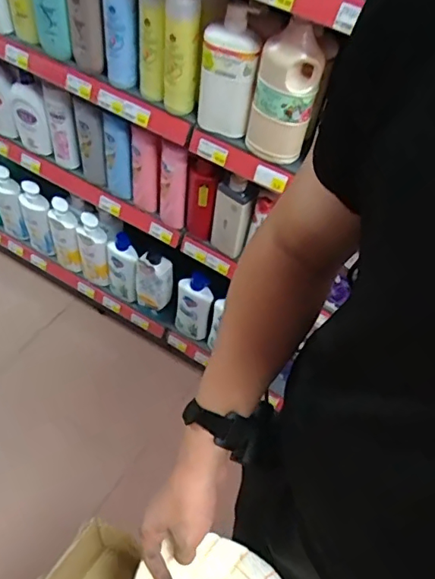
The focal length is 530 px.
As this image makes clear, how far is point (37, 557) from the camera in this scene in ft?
4.307

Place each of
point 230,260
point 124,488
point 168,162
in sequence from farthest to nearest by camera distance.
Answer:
1. point 124,488
2. point 230,260
3. point 168,162

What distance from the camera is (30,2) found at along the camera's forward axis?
105.1 cm

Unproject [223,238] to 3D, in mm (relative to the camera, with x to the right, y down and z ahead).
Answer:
(12, -112, 1188)

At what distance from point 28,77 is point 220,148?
510 mm

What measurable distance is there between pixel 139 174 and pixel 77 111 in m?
0.193

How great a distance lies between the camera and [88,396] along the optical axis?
156.3 cm

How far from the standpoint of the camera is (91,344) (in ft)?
5.302

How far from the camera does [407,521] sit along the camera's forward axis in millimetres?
404

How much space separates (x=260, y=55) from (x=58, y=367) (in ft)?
3.538

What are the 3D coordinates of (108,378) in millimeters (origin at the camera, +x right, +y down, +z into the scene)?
(-336, 273, 1583)

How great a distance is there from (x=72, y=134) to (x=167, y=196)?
29.1cm

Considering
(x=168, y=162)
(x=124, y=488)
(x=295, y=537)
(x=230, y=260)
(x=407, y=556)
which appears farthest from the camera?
(x=124, y=488)

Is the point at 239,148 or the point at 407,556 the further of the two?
the point at 239,148

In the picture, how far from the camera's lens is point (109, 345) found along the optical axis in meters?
1.623

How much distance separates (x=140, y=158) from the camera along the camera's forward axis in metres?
1.144

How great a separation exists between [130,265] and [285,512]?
1017 mm

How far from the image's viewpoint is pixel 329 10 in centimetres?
72.3

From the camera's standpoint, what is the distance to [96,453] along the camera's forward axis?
59.34 inches

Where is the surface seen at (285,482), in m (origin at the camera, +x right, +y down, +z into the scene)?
(0.062, 0.177, 0.475)

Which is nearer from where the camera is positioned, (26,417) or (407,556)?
(407,556)

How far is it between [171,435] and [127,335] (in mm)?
340
